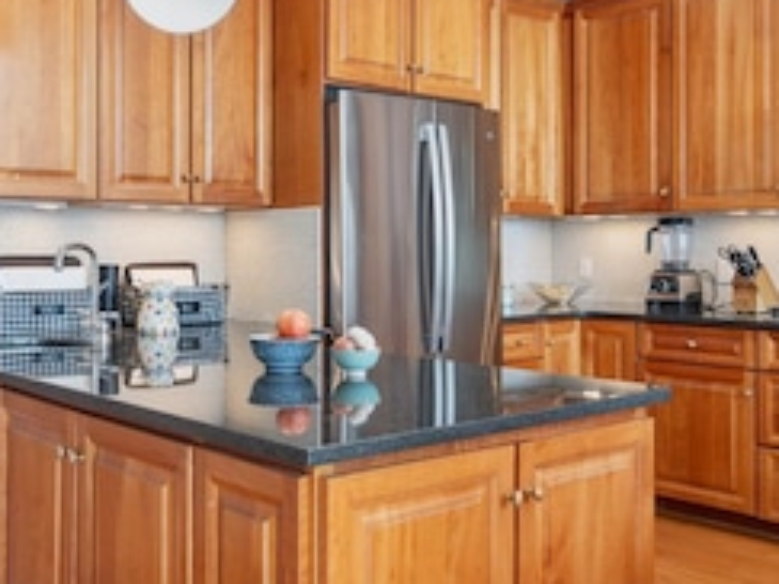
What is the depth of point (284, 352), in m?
2.121
